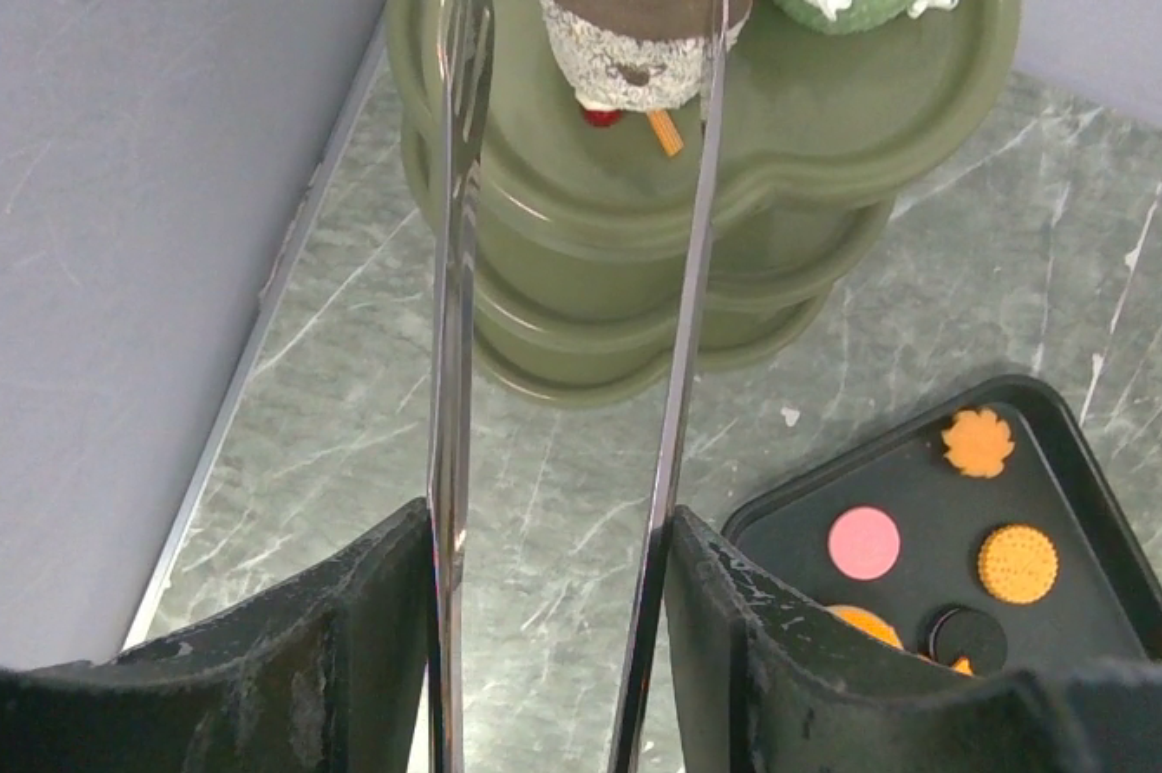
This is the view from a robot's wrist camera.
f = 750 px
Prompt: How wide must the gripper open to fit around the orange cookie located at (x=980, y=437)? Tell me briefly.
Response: Just about 4.1cm.

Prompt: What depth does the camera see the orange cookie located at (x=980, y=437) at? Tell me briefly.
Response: It's roughly 45.9cm from the lens.

